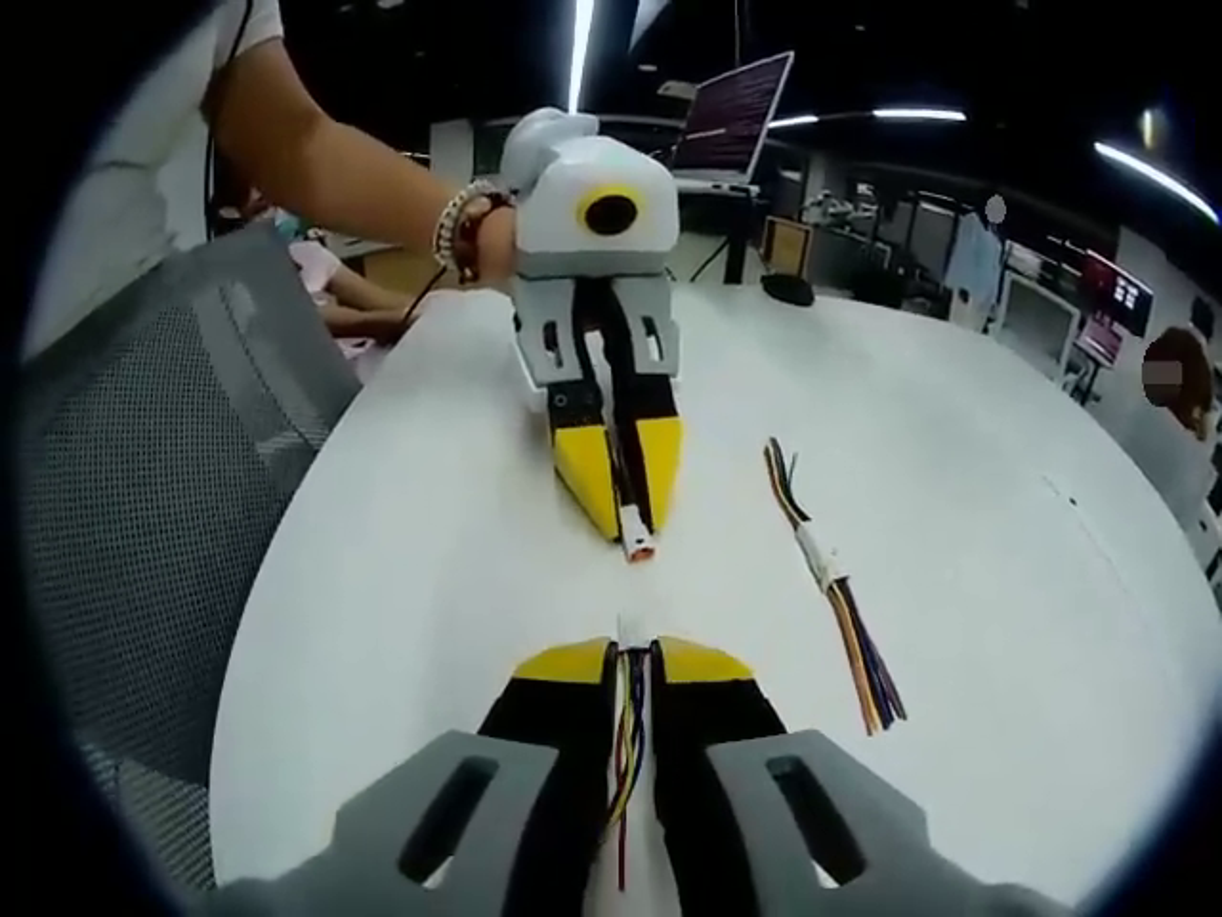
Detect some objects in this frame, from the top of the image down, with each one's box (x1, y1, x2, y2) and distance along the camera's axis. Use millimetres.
beaded bracelet: [432, 180, 504, 271], 203 mm
black computer mouse: [760, 273, 815, 308], 489 mm

